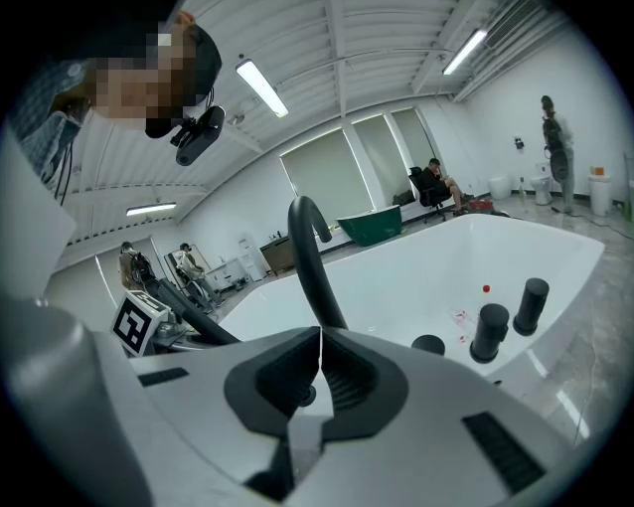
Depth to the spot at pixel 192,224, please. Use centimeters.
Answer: Depth: 406.9 centimeters.
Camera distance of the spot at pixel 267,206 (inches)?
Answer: 142.8 inches, roughly.
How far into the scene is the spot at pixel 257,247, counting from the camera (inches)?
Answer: Approximately 156.4 inches.
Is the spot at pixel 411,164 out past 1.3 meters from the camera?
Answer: Yep.
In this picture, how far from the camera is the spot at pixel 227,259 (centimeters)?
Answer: Somewhere near 423.2 centimeters.
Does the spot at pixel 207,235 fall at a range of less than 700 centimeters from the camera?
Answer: Yep.
